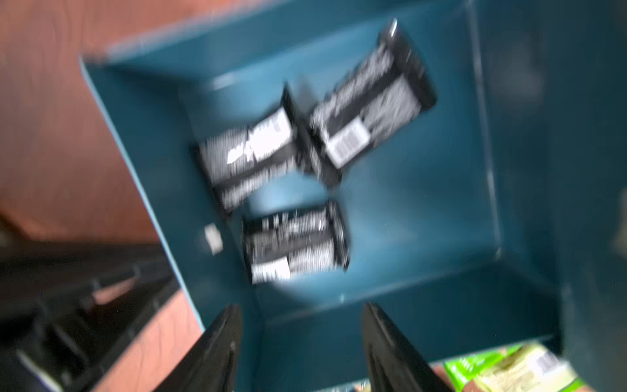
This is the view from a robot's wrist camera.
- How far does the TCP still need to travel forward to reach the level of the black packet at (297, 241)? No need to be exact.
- about 6 centimetres
